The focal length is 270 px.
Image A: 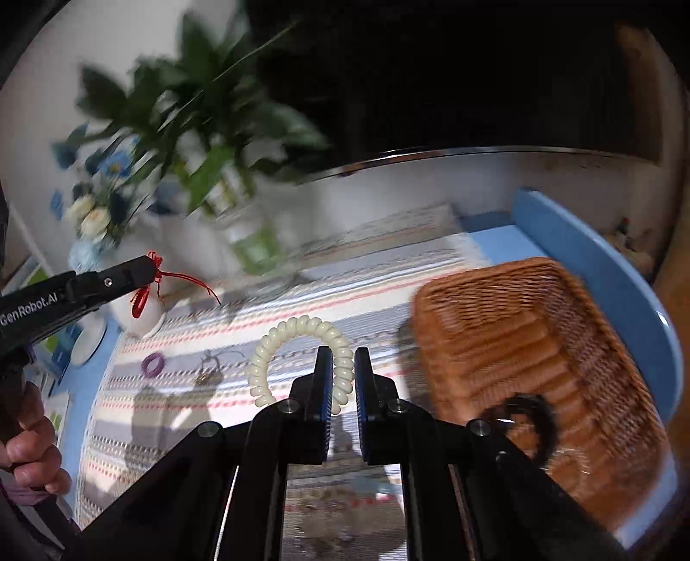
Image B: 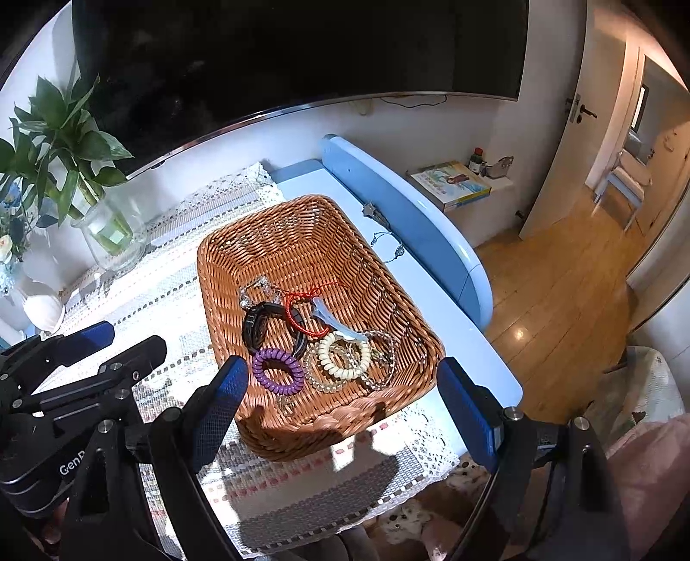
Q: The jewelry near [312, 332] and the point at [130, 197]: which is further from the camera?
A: the point at [130, 197]
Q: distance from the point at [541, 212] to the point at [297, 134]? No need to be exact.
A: 59 in
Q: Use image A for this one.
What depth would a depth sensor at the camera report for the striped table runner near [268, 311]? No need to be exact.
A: 15 in
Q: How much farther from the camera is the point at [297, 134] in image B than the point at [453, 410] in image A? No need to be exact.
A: 13 in
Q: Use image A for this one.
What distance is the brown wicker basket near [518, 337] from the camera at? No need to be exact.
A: 9 in
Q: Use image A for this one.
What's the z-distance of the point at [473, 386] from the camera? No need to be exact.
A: 8 in
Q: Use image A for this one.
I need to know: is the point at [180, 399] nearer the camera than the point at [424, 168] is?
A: yes
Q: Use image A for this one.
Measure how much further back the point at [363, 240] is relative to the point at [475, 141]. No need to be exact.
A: 7 in
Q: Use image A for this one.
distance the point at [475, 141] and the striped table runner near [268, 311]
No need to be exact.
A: 14 in
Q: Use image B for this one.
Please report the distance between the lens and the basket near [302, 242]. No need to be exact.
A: 15 in
